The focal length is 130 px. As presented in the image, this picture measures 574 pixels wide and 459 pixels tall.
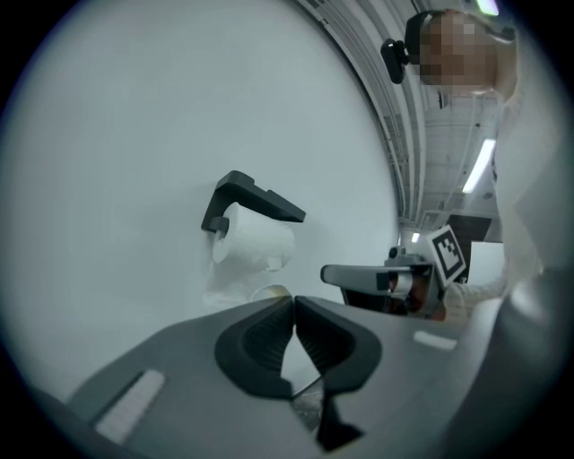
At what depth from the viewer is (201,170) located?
217 millimetres

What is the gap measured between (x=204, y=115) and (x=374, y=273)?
1.266 ft

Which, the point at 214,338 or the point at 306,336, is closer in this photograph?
the point at 214,338

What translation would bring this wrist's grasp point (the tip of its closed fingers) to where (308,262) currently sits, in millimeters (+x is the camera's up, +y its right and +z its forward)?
(-59, 58, 342)

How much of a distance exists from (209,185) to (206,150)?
7.1 cm

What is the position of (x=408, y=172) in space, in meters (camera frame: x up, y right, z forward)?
(0.831, 1.741, 1.502)

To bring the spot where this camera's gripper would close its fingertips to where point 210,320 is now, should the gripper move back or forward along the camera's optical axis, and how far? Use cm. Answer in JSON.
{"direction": "back", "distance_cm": 5.4}

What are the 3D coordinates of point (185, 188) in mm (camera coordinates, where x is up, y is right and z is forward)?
(73, -186, 203)

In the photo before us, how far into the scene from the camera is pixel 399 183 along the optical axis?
5.988 ft

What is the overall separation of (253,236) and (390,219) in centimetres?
217.6

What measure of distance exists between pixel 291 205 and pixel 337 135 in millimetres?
525

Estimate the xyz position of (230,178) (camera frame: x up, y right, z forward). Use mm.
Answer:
(72, -82, 176)

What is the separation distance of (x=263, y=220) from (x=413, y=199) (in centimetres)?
299.3

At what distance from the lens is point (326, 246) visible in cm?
51.9

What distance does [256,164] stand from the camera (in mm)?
294

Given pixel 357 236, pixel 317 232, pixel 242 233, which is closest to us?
pixel 242 233

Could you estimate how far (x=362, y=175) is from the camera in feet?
2.50

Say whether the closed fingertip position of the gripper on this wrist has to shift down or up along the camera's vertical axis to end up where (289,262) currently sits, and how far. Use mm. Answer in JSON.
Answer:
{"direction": "down", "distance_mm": 43}

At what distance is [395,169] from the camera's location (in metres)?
1.61

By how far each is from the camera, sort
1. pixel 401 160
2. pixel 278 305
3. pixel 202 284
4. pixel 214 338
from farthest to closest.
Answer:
pixel 401 160
pixel 202 284
pixel 278 305
pixel 214 338

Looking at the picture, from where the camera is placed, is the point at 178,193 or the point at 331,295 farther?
the point at 331,295

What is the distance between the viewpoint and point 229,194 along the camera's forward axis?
25.5cm

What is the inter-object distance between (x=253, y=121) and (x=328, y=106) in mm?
451

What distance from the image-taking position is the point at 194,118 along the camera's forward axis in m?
0.19

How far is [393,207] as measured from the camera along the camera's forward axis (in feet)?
6.21

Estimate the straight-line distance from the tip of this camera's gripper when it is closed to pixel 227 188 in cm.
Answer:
20.0
